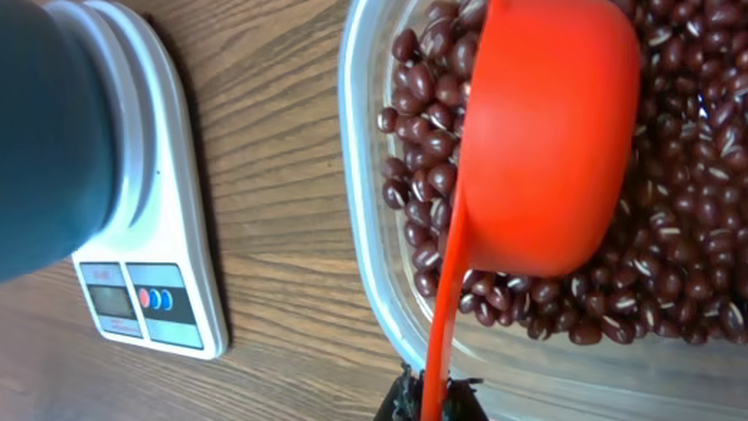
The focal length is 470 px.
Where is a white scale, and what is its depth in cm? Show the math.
Position in the image: (144, 268)
Opposite edges: (97, 1), (159, 349)
Size in pixels = √((159 − 97)² + (349 − 1)²) = 353 px
True size ≈ 21.4 cm
Distance = focal length × true size ÷ size in pixels = 470 × 21.4 ÷ 353 = 28.5 cm
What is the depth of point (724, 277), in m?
0.107
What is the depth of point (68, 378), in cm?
44.6
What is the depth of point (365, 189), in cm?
11.4
